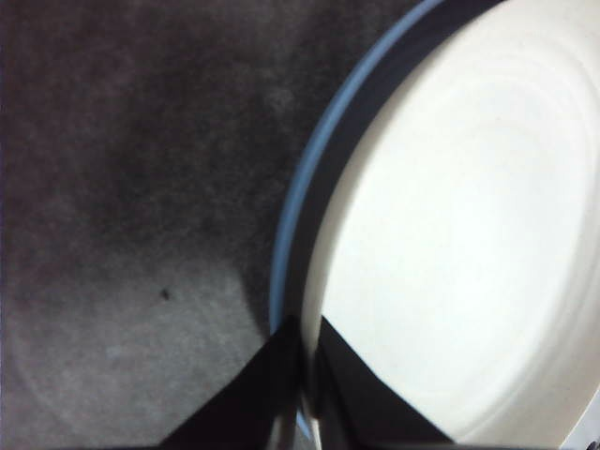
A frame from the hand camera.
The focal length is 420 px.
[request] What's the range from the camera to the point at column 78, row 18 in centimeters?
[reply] 10.0cm
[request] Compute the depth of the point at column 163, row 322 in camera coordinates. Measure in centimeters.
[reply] 13.3cm
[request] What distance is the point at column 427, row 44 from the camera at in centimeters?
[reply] 13.1cm
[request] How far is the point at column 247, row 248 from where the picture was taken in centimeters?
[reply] 14.0cm
